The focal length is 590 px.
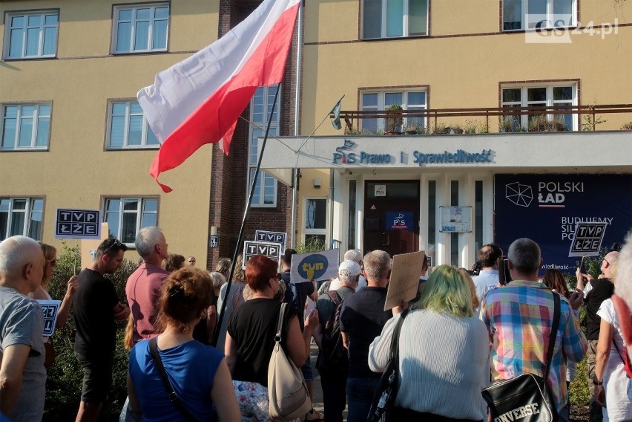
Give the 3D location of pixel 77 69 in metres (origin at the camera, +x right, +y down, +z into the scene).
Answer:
(-8.24, -4.88, 20.28)

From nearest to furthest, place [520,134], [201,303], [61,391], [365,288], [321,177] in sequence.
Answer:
[201,303] → [365,288] → [61,391] → [520,134] → [321,177]

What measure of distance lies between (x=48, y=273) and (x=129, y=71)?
1597 cm

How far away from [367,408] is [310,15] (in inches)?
625

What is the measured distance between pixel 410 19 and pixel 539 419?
52.9ft

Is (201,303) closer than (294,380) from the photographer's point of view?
Yes

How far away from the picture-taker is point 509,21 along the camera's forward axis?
17.3 metres

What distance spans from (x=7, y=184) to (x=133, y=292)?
1787 cm

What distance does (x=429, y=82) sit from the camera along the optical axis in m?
17.4

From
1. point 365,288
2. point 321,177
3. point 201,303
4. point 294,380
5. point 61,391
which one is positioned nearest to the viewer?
point 201,303

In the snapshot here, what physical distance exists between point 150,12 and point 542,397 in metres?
19.7

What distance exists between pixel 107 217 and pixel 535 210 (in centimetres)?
1349

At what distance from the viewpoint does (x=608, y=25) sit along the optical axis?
1645cm

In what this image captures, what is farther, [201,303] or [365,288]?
[365,288]

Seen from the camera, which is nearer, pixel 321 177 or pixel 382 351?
pixel 382 351

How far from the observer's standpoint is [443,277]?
11.8 ft

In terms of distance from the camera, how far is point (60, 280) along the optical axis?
9.33 metres

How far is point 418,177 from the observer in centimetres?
1645

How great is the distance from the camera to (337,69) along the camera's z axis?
714 inches

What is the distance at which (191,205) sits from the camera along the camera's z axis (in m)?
19.0

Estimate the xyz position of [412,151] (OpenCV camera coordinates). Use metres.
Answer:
(2.43, -1.50, 14.71)

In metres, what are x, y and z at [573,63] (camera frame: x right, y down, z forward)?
(7.25, -4.15, 16.56)

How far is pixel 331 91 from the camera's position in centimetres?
1811
